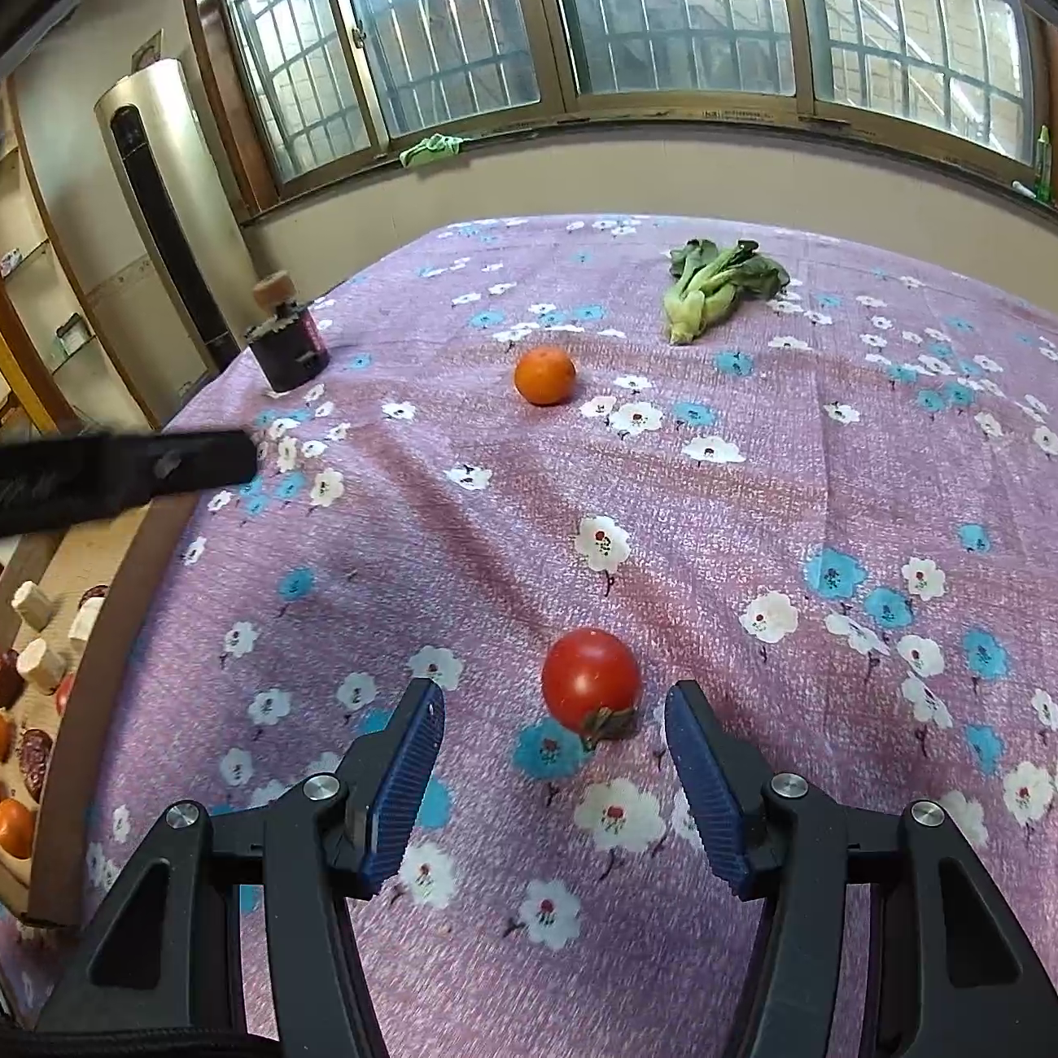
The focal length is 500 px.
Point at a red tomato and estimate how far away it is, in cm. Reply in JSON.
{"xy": [589, 678], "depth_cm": 13.5}
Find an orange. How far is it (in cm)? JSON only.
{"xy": [544, 375], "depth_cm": 24.6}
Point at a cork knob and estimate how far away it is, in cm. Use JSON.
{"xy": [274, 289], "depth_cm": 30.3}
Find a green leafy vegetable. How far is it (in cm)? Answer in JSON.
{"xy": [714, 286], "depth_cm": 28.8}
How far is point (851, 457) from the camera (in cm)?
20.2
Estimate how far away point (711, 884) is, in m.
0.114
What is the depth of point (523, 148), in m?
0.957
